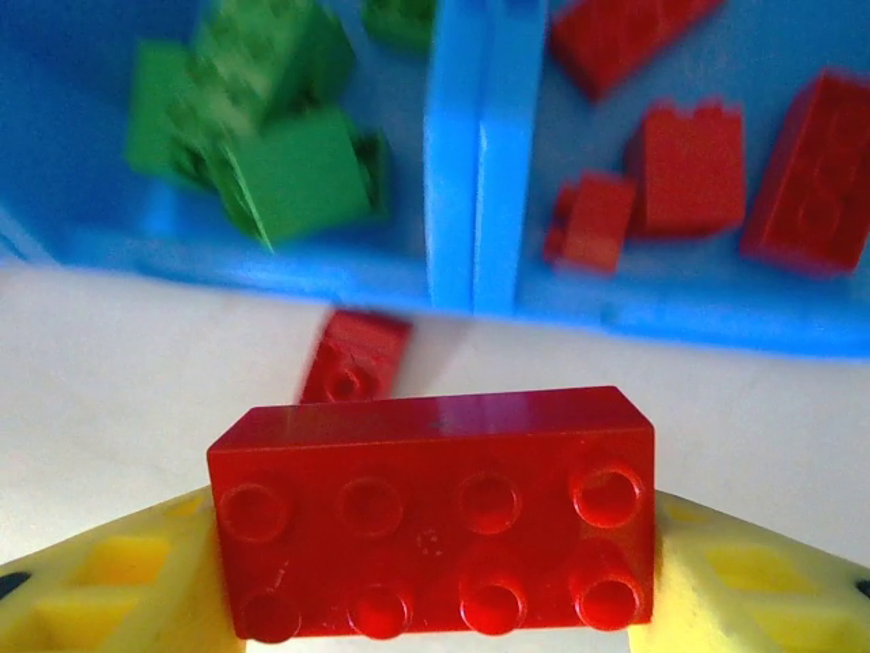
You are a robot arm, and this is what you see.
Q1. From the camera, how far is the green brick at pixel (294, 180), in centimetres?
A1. Roughly 16.4 centimetres from the viewpoint.

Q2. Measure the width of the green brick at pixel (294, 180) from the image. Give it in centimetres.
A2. I'd put it at 3.4 centimetres.

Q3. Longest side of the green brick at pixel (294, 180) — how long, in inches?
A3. I'd put the green brick at pixel (294, 180) at 2.3 inches.

